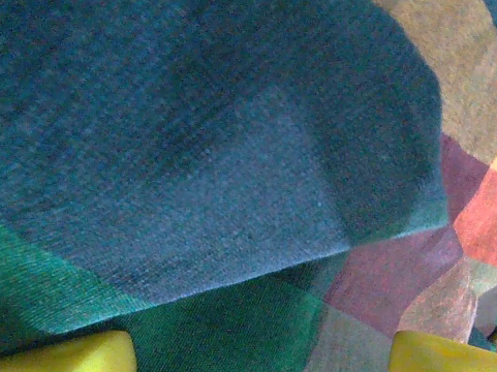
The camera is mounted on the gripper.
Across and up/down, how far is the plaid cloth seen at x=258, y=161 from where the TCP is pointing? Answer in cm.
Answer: 0.0 cm to the right, 4.4 cm up
